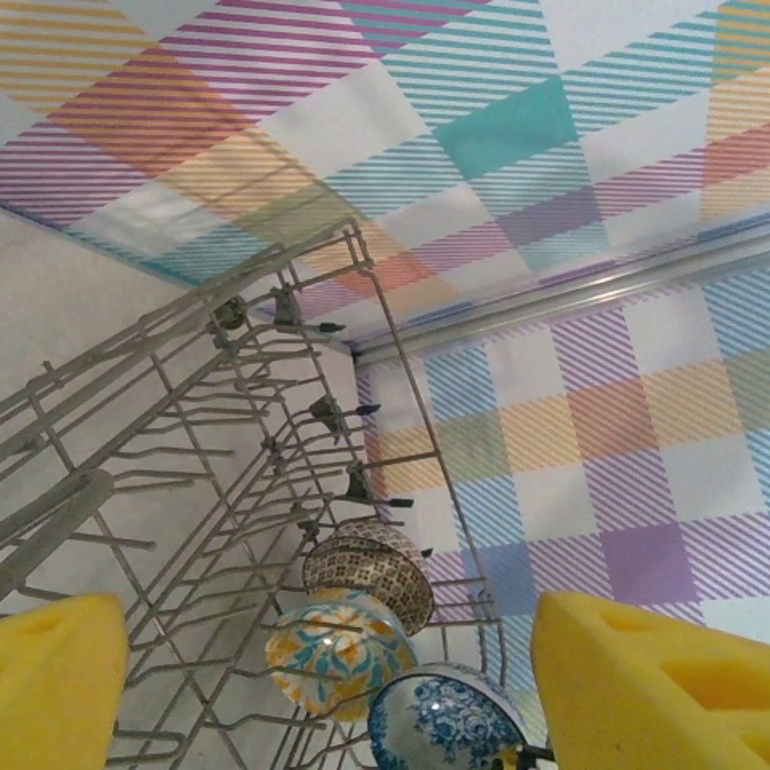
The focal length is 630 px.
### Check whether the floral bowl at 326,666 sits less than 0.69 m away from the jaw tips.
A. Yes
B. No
A.

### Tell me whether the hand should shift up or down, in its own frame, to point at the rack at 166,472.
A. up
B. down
B.

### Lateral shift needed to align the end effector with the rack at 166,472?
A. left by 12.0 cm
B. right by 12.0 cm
A.

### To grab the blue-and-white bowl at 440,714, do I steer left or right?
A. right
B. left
A.

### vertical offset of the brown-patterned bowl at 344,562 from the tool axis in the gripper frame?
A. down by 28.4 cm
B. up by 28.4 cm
A.

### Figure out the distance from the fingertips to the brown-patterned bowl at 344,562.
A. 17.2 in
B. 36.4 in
A.

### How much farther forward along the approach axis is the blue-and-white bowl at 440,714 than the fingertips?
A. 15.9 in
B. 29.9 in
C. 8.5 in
C.

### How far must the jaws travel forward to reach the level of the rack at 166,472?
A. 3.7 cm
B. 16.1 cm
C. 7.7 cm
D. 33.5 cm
D.

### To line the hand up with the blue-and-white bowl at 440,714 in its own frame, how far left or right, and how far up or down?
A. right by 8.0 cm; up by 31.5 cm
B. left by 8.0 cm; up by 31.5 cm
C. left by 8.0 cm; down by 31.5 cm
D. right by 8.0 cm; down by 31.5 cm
D.

